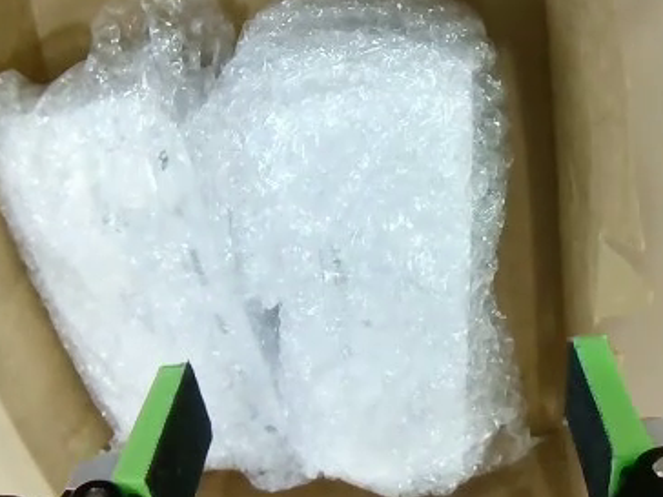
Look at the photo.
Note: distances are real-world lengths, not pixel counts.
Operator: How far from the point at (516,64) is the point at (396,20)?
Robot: Roughly 7.6 centimeters in a straight line.
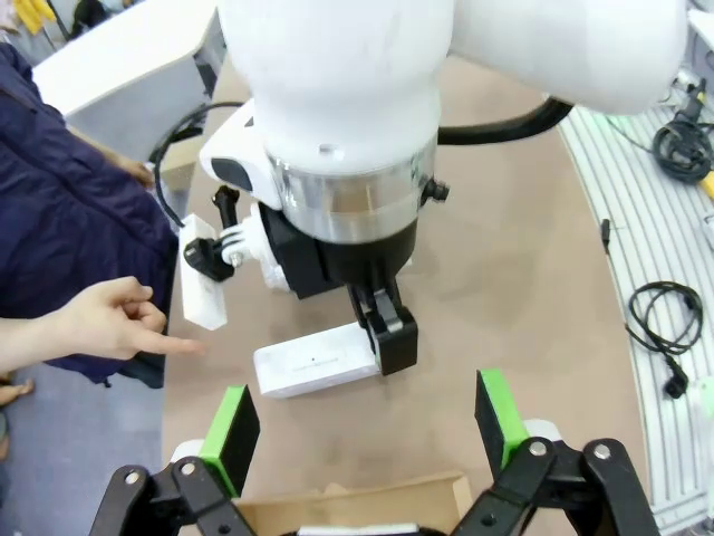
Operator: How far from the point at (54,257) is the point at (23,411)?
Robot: Roughly 192.9 centimeters in a straight line.
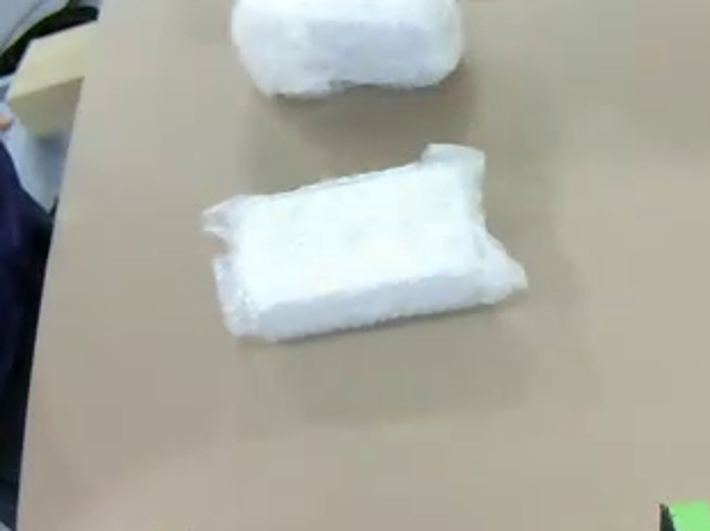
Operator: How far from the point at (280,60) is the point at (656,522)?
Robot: Roughly 37.5 centimeters in a straight line.
